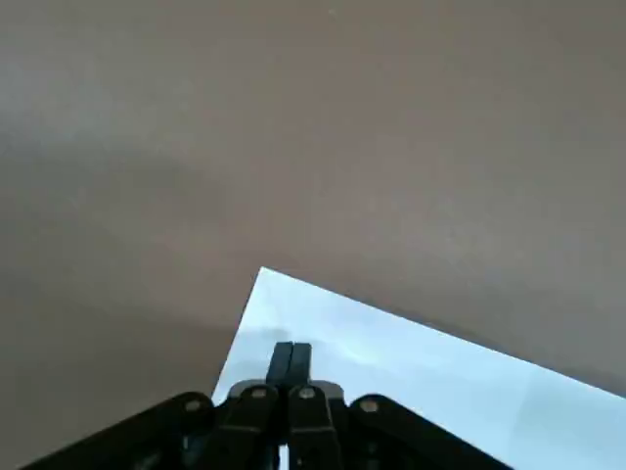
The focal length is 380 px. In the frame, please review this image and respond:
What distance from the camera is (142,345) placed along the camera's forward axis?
6.30 inches

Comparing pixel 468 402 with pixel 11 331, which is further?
pixel 468 402

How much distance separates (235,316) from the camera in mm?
165

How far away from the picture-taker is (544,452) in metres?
0.184

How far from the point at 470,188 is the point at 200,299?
0.131m

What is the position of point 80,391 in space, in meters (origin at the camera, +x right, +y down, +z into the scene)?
(-0.098, 0.063, 0.158)

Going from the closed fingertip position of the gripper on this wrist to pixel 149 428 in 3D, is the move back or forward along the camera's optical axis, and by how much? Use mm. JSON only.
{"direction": "back", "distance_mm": 63}

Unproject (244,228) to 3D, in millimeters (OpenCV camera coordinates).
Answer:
(-30, -5, 163)

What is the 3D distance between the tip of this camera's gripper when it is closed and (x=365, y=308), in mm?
39

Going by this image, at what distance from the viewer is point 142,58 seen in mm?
154

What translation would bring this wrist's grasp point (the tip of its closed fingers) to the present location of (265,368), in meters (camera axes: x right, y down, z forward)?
(-0.013, 0.005, 0.010)

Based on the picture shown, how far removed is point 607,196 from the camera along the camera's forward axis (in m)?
0.183

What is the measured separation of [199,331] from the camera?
16.3 cm

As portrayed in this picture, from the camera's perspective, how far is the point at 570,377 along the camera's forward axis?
186 mm

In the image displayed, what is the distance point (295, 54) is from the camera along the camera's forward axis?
16.1cm

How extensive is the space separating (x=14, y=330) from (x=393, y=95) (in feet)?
0.615

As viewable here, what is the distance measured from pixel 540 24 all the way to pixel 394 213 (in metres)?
0.111

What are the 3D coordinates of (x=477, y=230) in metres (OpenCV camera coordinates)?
(0.076, -0.005, 0.176)

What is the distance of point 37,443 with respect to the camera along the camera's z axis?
15.7 cm

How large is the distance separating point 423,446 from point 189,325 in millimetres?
110

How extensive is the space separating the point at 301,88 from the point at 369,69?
3.1 cm

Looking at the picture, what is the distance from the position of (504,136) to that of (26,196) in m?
0.207

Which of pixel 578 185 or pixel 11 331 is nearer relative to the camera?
pixel 11 331

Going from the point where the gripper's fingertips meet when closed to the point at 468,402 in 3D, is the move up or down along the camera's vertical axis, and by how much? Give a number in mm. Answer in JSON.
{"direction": "down", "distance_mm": 26}

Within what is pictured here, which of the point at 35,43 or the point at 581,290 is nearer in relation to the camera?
the point at 35,43
